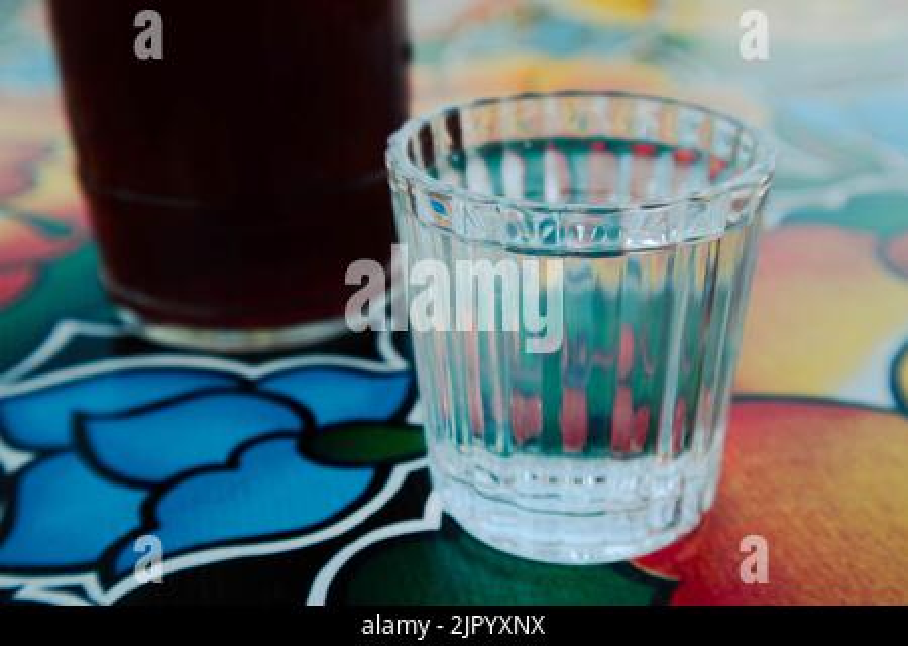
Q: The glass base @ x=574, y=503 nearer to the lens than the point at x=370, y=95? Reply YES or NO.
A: YES
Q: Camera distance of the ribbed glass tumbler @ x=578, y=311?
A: Roughly 24.8 cm
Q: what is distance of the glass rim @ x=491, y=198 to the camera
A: Roughly 23.7 cm
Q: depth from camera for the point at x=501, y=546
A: Roughly 25.8 cm
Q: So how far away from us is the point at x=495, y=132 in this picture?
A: Roughly 28.2 cm
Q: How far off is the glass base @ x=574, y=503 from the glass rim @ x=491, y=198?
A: Roughly 4.7 cm
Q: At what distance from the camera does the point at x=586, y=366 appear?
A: Roughly 25.1 cm
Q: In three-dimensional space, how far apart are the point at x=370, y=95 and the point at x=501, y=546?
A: Roughly 9.6 cm
